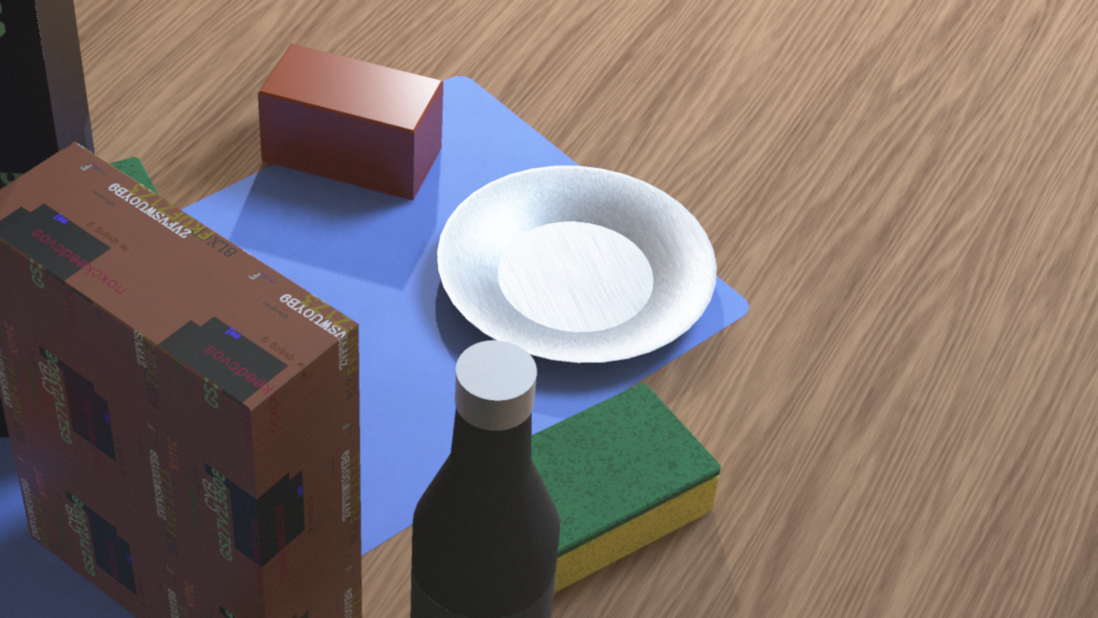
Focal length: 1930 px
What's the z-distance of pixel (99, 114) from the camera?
115.0 cm.

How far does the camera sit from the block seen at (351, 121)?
108.4 cm.

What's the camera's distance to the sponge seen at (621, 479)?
93.5 cm.

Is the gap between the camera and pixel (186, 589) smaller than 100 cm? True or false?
True.

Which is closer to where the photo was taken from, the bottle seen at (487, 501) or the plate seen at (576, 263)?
The bottle.

